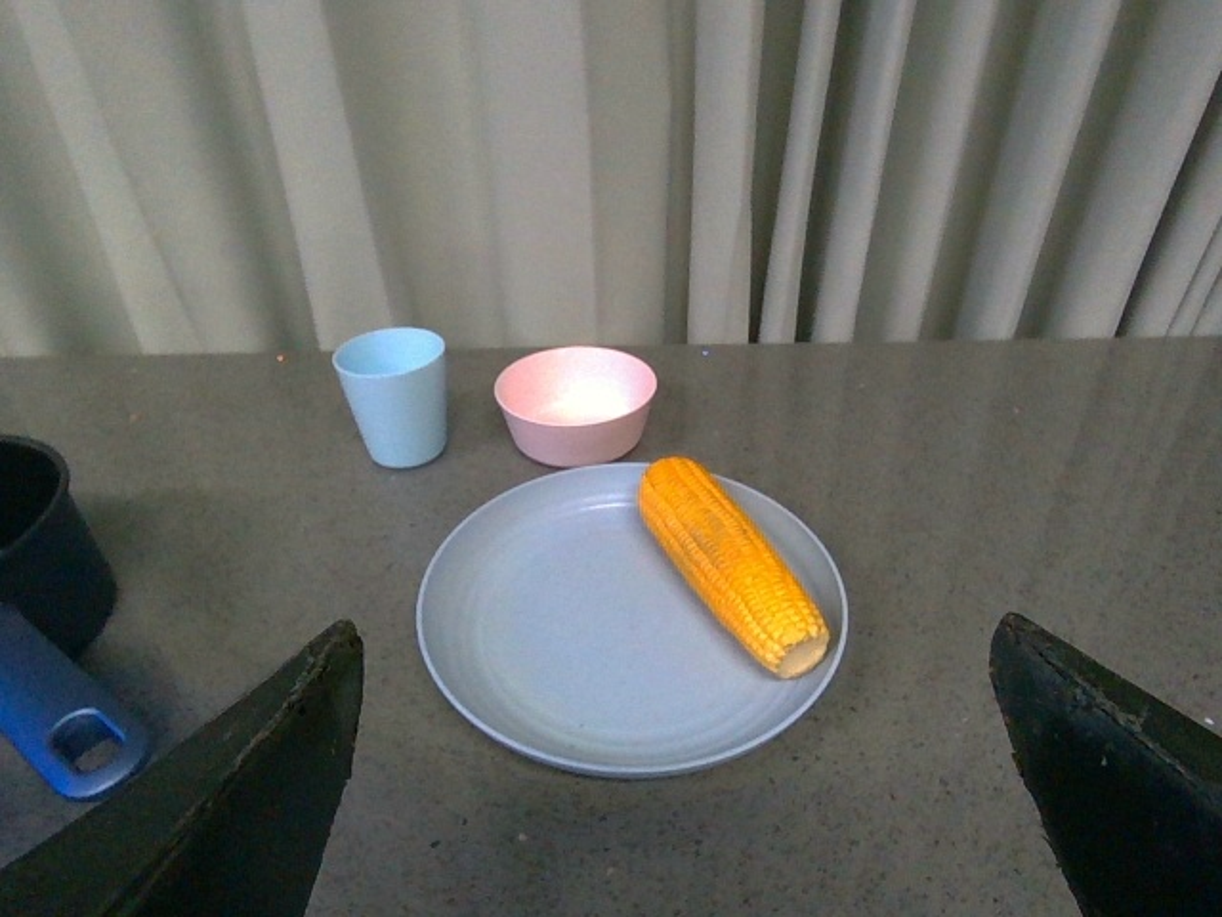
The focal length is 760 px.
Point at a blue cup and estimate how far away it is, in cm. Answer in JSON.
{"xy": [392, 396], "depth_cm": 51.2}
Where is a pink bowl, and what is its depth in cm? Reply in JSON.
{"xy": [577, 400], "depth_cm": 61.1}
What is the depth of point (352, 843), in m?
0.318
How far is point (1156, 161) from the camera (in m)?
0.616
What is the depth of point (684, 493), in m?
0.438
